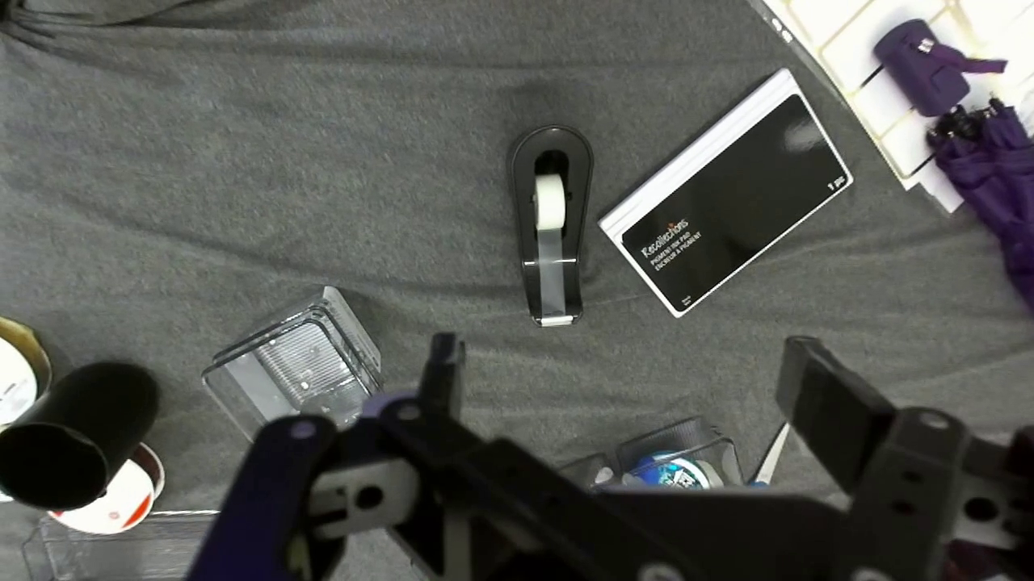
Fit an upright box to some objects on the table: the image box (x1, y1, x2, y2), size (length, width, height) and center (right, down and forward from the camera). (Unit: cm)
1. black tape dispenser: [510, 125, 593, 327]; [16.0, 6.0, 6.4]; [2.4, -5.7, 48.9] cm

